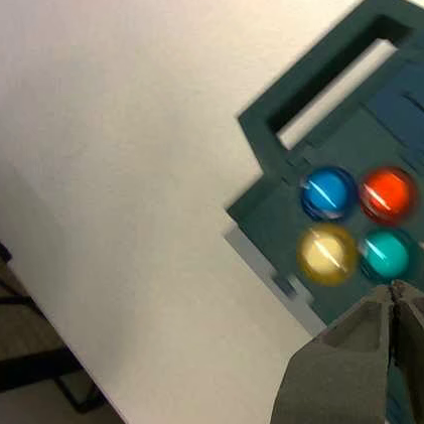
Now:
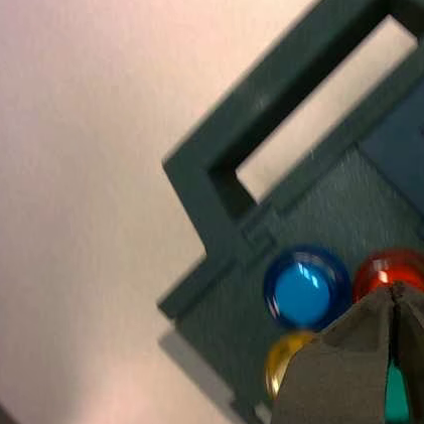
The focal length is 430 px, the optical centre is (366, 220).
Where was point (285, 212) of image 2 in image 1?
[317, 145]
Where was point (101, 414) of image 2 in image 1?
[149, 352]
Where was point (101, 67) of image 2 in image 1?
[178, 87]
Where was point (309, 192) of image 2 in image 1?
[332, 133]
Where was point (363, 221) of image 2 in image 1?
[366, 150]
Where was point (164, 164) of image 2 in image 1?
[237, 117]
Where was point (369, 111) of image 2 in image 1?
[371, 84]
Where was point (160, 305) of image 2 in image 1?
[227, 210]
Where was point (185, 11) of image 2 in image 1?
[242, 50]
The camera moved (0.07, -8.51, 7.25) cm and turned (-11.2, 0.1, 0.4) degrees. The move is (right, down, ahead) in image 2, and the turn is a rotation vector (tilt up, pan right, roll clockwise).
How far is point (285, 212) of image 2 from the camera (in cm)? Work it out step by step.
Match in image 1: (317, 145)
Lens distortion: small
With the camera's turn undone = (317, 145) rotated by (11.2, -0.1, -0.4) degrees = (313, 54)
Parallax in y = 54 - 212 = -158 px
Pixels from centre = 54 - 220 = -166 px
Depth = (focal length * move down - pixels from centre * move ahead) / parallax = (430 * (-8.51) - (-166) * 7.25) / (-158) = (-3659.3 - (-1203.5)) / (-158) = -2455.8 / (-158) = 15.5 cm
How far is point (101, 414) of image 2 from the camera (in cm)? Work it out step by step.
Match in image 1: (149, 352)
Lens distortion: small
With the camera's turn undone = (149, 352) rotated by (11.2, -0.1, -0.4) degrees = (157, 266)
Parallax in y = 266 - 414 = -148 px
Pixels from centre = 266 - 220 = 46 px
Depth = (focal length * move down - pixels from centre * move ahead) / parallax = (430 * (-8.51) - 46 * 7.25) / (-148) = (-3659.3 - 333.5) / (-148) = -3992.8 / (-148) = 27.0 cm
